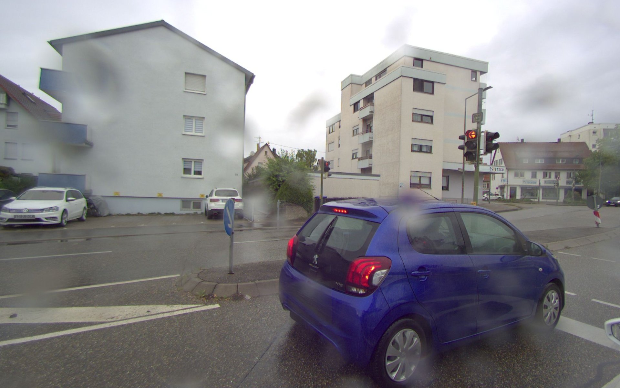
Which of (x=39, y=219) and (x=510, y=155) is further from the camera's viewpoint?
(x=510, y=155)

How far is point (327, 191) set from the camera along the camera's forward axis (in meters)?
20.4

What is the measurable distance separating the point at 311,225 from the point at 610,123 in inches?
3598

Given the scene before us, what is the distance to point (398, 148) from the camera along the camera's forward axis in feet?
98.2

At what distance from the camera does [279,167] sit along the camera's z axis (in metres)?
18.7

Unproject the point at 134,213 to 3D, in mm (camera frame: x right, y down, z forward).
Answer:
(-10601, 983, 18965)

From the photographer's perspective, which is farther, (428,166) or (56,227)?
(428,166)

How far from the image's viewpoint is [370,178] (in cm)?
2146

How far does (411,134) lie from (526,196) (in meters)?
47.1

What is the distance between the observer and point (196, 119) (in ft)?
67.6

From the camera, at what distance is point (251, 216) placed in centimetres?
1596

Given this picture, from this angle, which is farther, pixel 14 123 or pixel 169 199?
pixel 14 123

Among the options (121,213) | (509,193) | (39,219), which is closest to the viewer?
(39,219)

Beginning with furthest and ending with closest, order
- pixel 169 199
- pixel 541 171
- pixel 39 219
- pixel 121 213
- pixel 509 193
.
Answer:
pixel 509 193, pixel 541 171, pixel 169 199, pixel 121 213, pixel 39 219

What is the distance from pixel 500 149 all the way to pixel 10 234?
81.1m

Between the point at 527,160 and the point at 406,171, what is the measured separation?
176 feet

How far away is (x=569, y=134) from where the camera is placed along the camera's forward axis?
74.5 meters

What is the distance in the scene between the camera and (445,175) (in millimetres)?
34181

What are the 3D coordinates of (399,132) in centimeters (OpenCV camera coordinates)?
(820, -575, 2995)

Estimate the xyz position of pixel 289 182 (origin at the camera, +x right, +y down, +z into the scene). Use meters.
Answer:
(-1.22, -0.73, 17.22)

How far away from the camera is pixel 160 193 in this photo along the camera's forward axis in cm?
1972

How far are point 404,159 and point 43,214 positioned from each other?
26.6m

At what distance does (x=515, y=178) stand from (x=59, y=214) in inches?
3056
